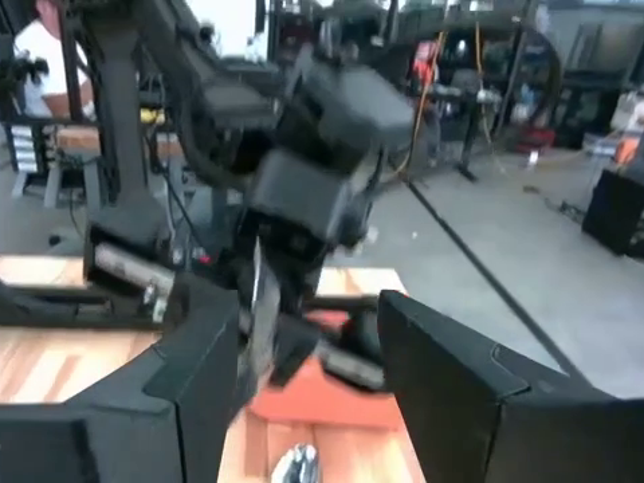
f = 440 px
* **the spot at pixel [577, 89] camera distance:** 506.8 centimetres
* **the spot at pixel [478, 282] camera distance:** 254.7 centimetres
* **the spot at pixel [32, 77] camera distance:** 150.1 centimetres
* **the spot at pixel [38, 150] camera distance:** 149.7 centimetres
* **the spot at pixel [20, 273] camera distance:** 61.6 centimetres
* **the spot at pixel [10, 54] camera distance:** 146.7 centimetres
